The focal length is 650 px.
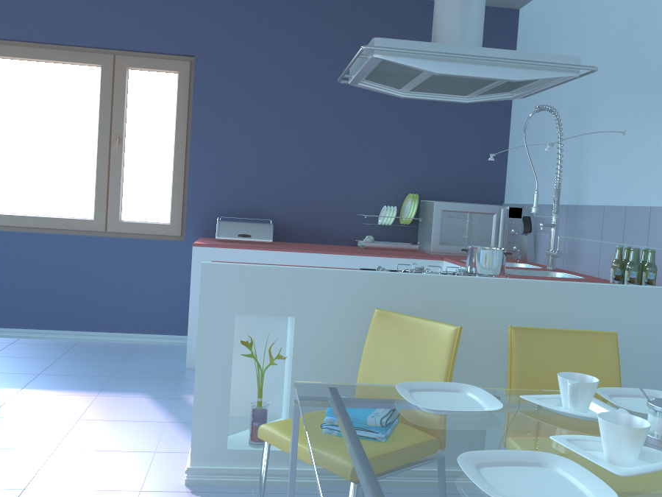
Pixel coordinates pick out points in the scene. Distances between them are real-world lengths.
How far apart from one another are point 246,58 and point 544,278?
250 cm

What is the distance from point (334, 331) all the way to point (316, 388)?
2.62 feet

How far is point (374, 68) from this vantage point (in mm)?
2659

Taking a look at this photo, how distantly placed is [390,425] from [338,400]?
19 cm

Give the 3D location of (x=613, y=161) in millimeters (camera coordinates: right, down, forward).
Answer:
(1430, -441, 3321)

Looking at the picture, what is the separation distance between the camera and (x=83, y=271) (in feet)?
14.4

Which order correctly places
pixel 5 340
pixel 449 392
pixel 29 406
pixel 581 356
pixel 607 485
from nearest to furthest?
pixel 607 485 < pixel 449 392 < pixel 581 356 < pixel 29 406 < pixel 5 340

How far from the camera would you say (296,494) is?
2.34 meters

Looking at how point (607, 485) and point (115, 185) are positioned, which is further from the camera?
point (115, 185)

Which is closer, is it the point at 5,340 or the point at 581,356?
the point at 581,356

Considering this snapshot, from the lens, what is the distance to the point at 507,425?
4.64ft

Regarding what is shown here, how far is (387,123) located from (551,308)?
2397mm

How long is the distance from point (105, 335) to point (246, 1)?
8.07 feet

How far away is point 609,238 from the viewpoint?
3.29 meters

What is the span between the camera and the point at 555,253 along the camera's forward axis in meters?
3.57

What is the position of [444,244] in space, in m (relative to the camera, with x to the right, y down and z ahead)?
(0.75, -0.02, 4.29)

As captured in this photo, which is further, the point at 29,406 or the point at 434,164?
the point at 434,164

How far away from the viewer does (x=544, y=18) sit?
4202 millimetres

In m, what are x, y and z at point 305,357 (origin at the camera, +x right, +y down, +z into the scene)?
(-0.09, 0.40, 2.38)

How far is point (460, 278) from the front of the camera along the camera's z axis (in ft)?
7.97

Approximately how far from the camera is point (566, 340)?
2.03m

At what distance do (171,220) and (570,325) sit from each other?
2.86 m

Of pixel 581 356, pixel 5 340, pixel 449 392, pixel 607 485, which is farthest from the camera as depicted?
pixel 5 340
